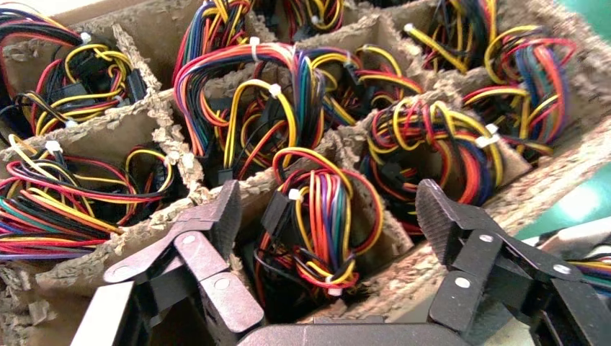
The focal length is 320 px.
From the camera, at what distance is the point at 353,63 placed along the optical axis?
0.252m

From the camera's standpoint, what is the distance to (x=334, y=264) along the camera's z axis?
0.159m

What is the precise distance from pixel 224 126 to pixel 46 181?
99 millimetres

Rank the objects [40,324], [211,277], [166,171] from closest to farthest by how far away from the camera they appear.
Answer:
1. [211,277]
2. [40,324]
3. [166,171]

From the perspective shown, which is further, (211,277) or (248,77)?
(248,77)

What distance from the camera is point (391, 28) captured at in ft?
0.798

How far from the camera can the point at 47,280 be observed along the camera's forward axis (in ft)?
0.512

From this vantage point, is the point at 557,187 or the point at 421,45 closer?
the point at 557,187

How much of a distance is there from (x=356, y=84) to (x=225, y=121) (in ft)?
0.336

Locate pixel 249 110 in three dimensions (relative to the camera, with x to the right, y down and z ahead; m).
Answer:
(-0.044, -0.050, 0.240)

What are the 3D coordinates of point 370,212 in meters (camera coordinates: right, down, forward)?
(0.036, 0.020, 0.180)

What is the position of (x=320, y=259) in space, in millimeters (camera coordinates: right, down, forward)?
(7, 42, 161)

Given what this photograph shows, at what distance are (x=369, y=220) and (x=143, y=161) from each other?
16.7cm

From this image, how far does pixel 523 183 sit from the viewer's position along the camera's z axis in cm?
18.1

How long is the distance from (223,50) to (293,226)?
13.1cm

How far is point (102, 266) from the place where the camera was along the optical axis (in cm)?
16.8

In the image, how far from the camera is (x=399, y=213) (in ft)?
0.734

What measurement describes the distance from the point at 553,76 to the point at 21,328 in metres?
0.317

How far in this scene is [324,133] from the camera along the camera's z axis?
0.668ft

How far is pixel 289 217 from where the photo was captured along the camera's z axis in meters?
0.174

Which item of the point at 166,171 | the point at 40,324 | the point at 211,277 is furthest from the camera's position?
the point at 166,171

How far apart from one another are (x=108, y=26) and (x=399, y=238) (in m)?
0.241
